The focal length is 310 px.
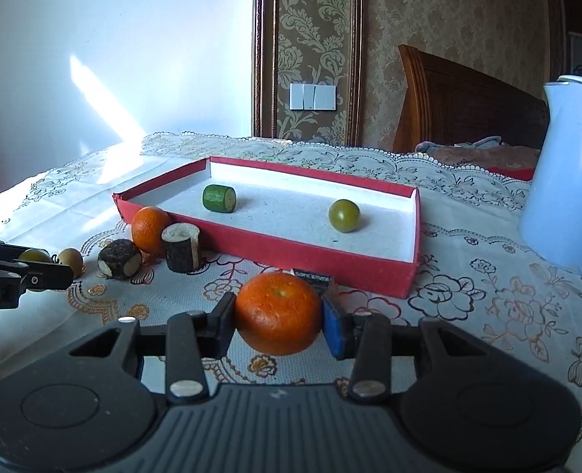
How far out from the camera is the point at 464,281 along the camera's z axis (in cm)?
25.4

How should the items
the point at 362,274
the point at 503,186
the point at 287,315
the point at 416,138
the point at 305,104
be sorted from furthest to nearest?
the point at 416,138 → the point at 305,104 → the point at 503,186 → the point at 362,274 → the point at 287,315

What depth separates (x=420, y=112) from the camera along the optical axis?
3.568 feet

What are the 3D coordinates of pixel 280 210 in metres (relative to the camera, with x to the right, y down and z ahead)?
(-0.013, -0.032, 0.375)

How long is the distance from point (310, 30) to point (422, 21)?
618mm

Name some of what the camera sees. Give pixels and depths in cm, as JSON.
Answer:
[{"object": "orange", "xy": [278, 319], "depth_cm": 12.1}]

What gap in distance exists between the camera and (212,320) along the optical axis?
10.4cm

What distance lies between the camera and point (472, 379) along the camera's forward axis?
55mm

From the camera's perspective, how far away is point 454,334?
0.077 metres

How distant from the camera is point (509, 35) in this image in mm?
1288

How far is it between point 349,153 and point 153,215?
0.461 metres

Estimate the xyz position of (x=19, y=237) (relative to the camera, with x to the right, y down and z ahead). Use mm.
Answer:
(-342, 6, 283)

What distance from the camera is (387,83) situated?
112.0cm

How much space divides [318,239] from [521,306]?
0.213 metres

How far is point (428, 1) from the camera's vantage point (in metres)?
1.008

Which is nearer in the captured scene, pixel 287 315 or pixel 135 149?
pixel 287 315

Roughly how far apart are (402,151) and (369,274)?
1.130 metres

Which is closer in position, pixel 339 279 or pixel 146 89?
pixel 339 279
